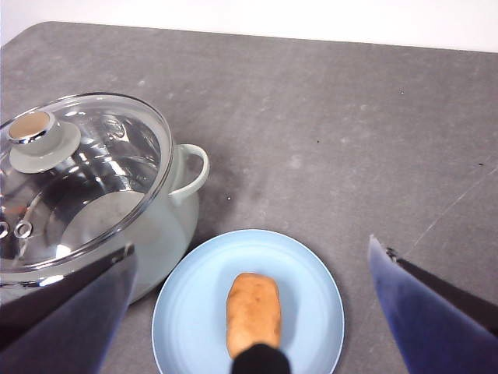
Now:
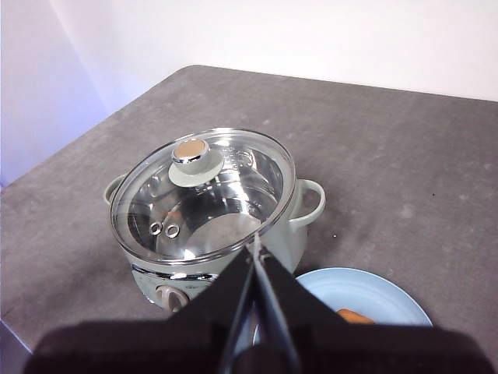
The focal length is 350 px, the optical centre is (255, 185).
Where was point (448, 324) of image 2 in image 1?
[342, 265]
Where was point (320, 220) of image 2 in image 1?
[211, 185]
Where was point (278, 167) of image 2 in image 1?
[152, 133]
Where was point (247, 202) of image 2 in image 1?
[127, 177]
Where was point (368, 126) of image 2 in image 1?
[251, 78]
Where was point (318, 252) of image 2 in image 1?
[214, 217]
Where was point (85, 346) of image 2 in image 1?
on the gripper
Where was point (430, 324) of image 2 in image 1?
[325, 269]
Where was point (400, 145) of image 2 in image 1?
[283, 95]
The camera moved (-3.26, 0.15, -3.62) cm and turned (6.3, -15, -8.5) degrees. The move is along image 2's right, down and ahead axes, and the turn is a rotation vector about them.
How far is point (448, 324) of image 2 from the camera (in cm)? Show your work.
Match in image 1: (342, 265)
Lens distortion: small
With the camera's turn undone = (342, 265) rotated by (-6.3, 15, 8.5) degrees = (435, 339)
Parallax in y = 339 − 324 = 15 px
Pixels from centre = 339 − 185 = 154 px
Depth = (focal length × move down − pixels from centre × move ahead) ÷ parallax = (350 × 0.15 − 154 × (-3.62)) ÷ 15 = (52.5 − (-557.48)) ÷ 15 = 609.98 ÷ 15 = 40.7 cm
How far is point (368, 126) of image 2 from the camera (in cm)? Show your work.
Match in image 1: (251, 78)
Lens distortion: small
With the camera's turn undone = (251, 78) rotated by (-6.3, 15, 8.5) degrees = (357, 123)
Parallax in x = 357 − 368 = -11 px
Pixels from centre = 357 − 255 = 102 px
Depth = (focal length × move right − pixels from centre × move ahead) ÷ parallax = (350 × (-3.26) − 102 × (-3.62)) ÷ (-11) = (-1141 − (-369.24)) ÷ (-11) = -771.76 ÷ (-11) = 70.2 cm
